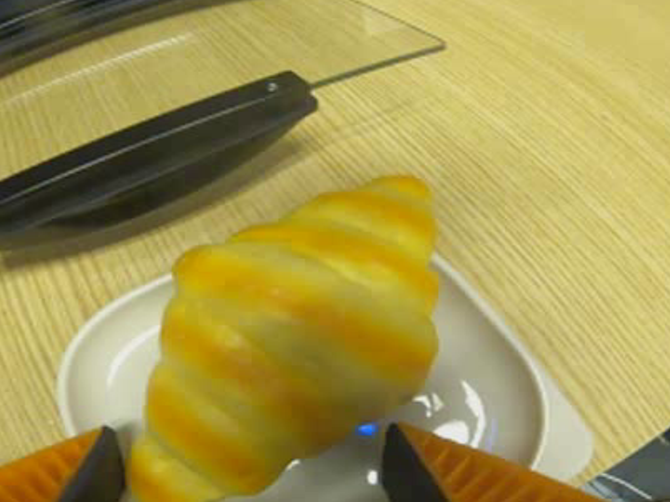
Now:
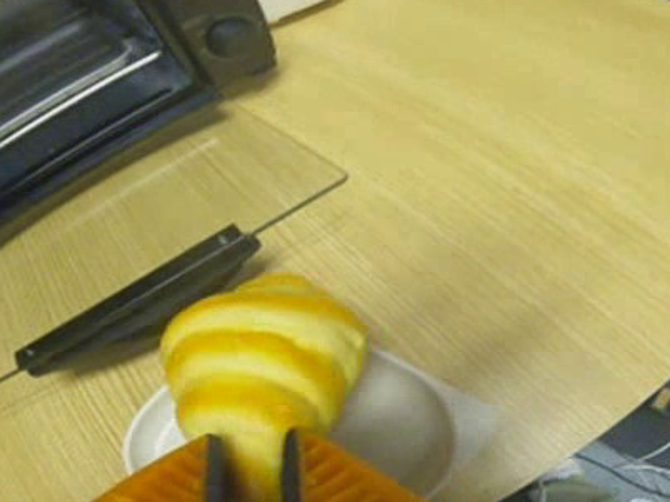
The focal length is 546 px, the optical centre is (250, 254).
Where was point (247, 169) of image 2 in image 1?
[285, 43]
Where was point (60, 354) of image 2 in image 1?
out of view
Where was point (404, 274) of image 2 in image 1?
[480, 181]
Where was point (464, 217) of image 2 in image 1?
[548, 133]
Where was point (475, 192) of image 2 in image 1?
[559, 111]
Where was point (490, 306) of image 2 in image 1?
[584, 235]
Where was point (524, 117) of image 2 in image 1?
[603, 53]
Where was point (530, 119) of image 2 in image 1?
[611, 56]
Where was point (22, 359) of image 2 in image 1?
out of view
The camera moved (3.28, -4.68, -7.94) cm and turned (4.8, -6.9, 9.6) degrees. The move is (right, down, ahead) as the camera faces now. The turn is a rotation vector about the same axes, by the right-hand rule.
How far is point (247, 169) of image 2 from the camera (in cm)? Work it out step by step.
Same point in image 1: (285, 43)
Lens distortion: too large to triangulate
Depth by eye ~ 36.8 cm
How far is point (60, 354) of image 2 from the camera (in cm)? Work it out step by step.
Same point in image 1: out of view, so can't triangulate
Depth by eye ~ 28.2 cm
